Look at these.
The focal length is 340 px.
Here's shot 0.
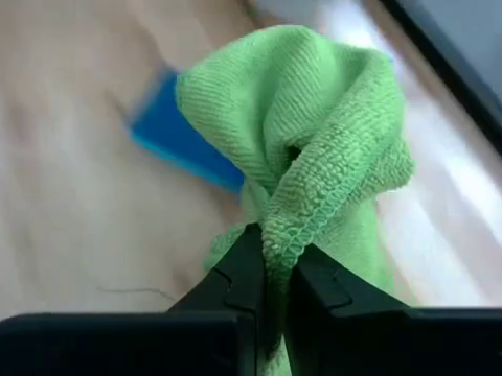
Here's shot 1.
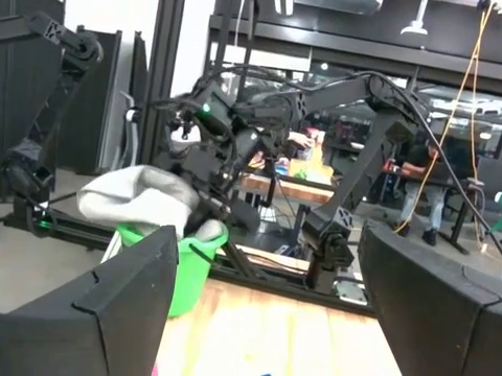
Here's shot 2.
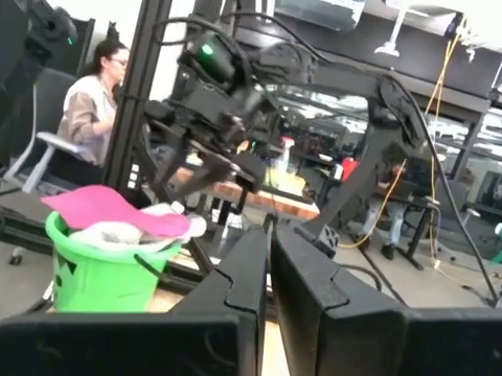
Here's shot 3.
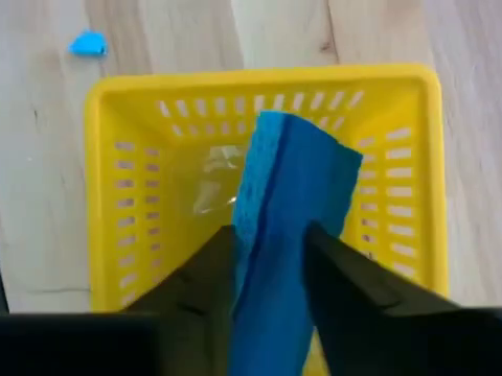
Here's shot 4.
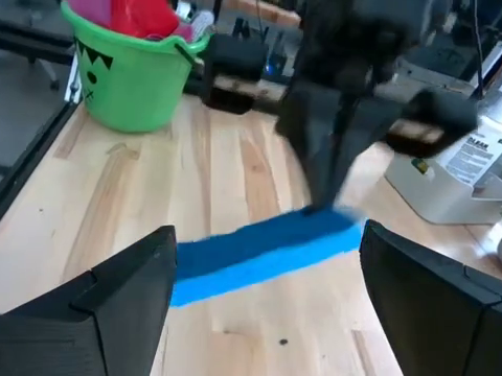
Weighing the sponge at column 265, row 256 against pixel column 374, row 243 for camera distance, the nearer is pixel column 374, row 243.
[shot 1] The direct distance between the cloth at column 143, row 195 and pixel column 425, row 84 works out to 468.1 centimetres.
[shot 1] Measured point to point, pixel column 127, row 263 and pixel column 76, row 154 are 424.5 centimetres apart.
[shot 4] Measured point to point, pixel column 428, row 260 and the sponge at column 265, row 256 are 11.0 centimetres apart.
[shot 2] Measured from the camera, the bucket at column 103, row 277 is 37.6 centimetres away.
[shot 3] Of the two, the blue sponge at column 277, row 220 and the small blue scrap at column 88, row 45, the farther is the small blue scrap.
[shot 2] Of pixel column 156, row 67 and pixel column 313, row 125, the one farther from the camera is pixel column 313, row 125.
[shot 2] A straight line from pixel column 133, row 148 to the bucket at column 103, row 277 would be 23.1 centimetres long.
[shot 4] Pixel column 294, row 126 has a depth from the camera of 23.4 centimetres.
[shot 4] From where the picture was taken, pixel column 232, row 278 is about 18.2 centimetres away.
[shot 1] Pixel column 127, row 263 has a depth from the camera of 7.7 centimetres.
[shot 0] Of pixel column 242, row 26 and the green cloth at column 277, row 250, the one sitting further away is pixel column 242, row 26.
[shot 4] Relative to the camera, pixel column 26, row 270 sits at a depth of 26.3 centimetres.
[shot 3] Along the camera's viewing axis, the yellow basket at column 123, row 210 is 12.8 centimetres out.
